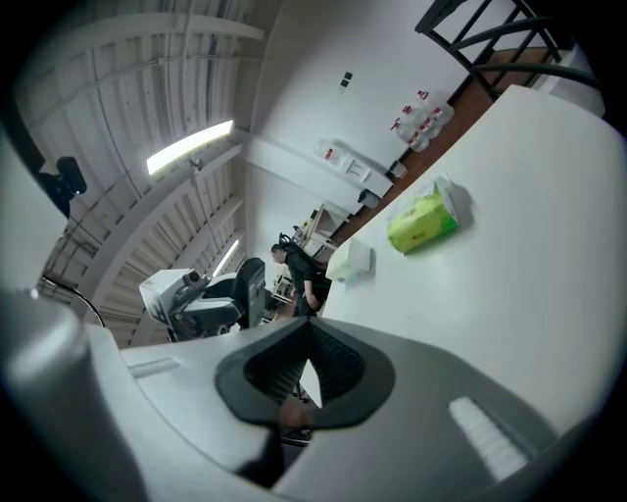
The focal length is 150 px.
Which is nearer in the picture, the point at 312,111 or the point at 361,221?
the point at 312,111

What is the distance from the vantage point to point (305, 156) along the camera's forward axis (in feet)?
7.807

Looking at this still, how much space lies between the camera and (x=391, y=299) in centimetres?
27.7

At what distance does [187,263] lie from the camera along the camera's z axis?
2.645 m

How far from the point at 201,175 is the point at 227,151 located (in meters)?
0.667

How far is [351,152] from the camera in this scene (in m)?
2.112

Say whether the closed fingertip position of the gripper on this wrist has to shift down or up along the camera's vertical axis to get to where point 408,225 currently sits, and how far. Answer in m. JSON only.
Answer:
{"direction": "up", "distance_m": 0.093}

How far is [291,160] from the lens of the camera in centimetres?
241.5

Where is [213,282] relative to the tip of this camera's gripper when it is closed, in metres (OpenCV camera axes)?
(-0.168, 0.010, 0.120)

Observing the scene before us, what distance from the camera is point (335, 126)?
6.216 feet

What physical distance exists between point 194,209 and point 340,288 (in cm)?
330.8

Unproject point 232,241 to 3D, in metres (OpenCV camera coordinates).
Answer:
(-2.640, -0.172, 4.499)

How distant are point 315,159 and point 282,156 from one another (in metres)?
0.605

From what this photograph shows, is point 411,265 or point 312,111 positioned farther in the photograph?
point 312,111

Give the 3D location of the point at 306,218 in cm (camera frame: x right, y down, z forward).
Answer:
(-17.4, -69.4, 352.0)

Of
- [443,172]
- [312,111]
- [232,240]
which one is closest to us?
[443,172]

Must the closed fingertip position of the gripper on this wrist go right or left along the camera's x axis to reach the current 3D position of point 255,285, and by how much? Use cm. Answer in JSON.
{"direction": "left", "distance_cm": 6.9}

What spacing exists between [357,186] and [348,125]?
100.1cm

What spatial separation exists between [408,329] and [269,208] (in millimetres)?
3836

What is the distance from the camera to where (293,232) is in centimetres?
404.3

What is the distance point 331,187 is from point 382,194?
0.913 m

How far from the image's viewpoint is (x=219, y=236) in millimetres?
3934

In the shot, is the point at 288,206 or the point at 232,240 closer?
the point at 288,206

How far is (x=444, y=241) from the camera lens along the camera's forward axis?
216 millimetres

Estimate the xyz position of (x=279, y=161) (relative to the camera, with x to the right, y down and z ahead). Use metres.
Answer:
(-0.622, -1.583, 2.484)

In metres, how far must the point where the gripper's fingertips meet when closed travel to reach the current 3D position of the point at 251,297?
0.099

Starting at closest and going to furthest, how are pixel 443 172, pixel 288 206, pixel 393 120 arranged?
pixel 443 172, pixel 393 120, pixel 288 206
